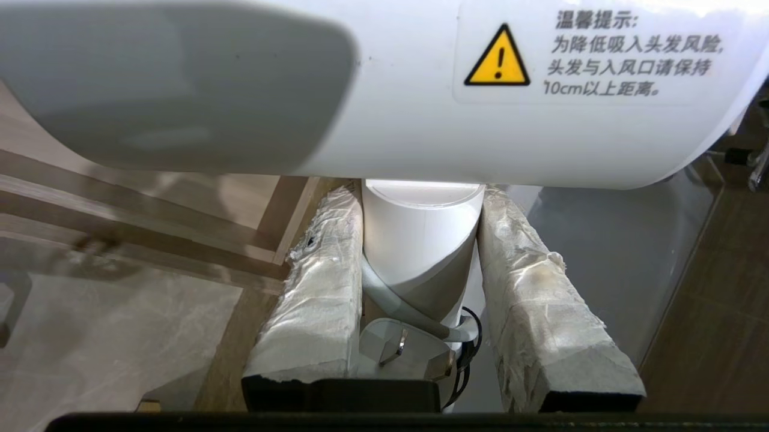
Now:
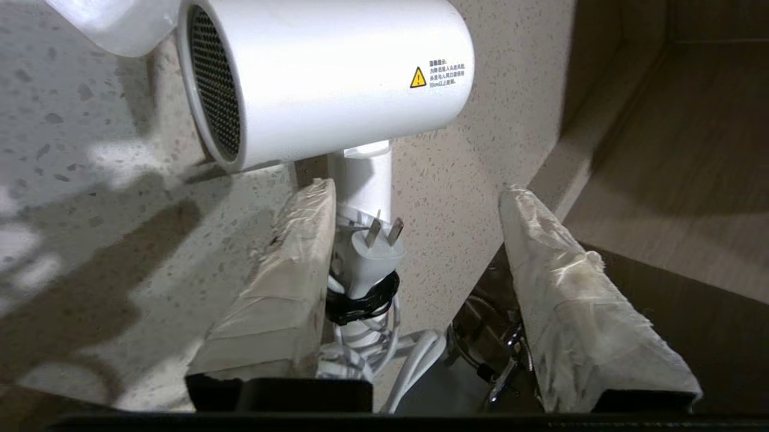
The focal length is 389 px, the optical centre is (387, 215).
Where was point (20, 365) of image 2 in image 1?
out of view
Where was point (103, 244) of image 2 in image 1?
out of view
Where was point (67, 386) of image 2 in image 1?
out of view
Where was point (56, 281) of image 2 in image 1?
out of view
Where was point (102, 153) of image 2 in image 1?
out of view
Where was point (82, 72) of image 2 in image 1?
out of view
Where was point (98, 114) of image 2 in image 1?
out of view
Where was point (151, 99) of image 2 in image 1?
out of view
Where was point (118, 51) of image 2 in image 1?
out of view
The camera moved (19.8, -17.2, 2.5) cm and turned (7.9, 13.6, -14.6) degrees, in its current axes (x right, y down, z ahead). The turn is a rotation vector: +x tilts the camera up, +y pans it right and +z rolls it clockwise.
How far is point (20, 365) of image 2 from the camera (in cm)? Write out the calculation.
In image 1: out of view, so can't triangulate
Estimated depth ≈ 15.1 cm
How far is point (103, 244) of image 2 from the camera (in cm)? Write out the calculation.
In image 1: out of view, so can't triangulate
Estimated depth ≈ 15.9 cm
